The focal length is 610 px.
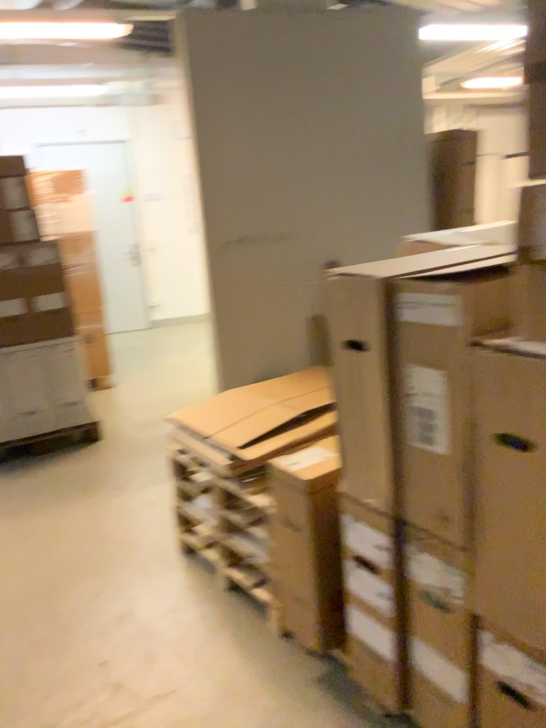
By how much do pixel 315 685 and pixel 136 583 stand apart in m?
0.94

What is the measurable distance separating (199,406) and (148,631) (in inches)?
36.5

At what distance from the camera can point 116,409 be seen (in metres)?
4.64

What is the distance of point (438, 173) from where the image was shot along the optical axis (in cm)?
355

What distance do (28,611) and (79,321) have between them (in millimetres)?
2029

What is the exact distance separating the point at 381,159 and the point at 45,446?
9.26 feet

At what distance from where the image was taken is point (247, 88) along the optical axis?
3.24 metres

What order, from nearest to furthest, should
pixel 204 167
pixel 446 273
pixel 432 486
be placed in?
pixel 446 273 < pixel 432 486 < pixel 204 167

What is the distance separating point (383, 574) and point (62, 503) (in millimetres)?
2170

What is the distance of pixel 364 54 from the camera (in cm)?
336

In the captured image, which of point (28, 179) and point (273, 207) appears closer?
point (273, 207)

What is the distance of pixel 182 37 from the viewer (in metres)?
3.12

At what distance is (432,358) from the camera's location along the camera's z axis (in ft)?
4.60

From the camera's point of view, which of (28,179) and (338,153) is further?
(28,179)

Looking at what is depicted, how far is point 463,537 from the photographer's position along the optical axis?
1.43 metres

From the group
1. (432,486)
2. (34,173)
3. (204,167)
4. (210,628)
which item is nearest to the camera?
(432,486)

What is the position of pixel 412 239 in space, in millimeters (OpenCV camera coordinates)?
(429, -358, 1849)

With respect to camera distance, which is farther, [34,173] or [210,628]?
[34,173]

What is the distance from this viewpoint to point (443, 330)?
1.37 m

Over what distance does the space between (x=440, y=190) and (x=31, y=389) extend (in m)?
2.84

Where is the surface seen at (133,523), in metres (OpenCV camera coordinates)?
(-0.70, 0.84, 3.05)

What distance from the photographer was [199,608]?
2385 mm

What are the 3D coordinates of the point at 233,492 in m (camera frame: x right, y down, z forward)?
(-0.16, 0.57, 2.53)
